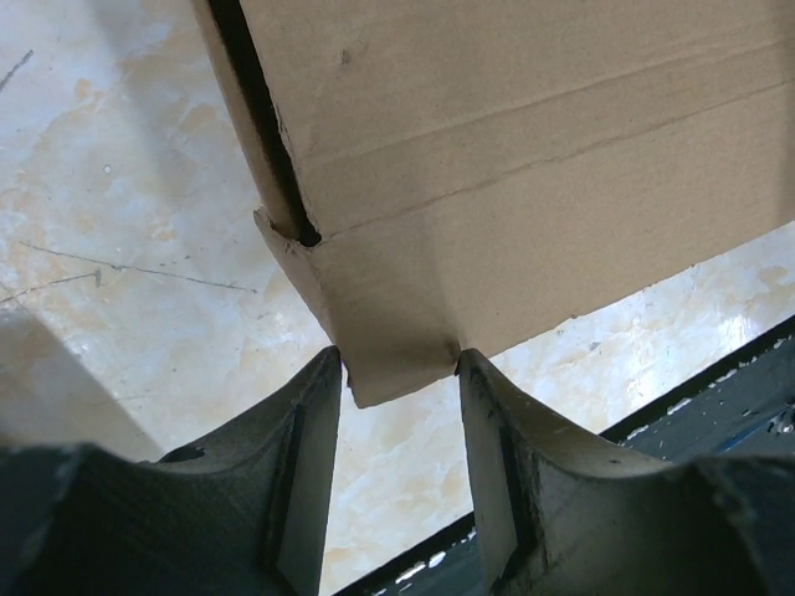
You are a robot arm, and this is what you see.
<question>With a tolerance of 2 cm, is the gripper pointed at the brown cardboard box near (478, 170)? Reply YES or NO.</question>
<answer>NO.</answer>
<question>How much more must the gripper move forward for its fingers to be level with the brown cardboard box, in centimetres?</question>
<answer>Looks like 2.8 cm.</answer>
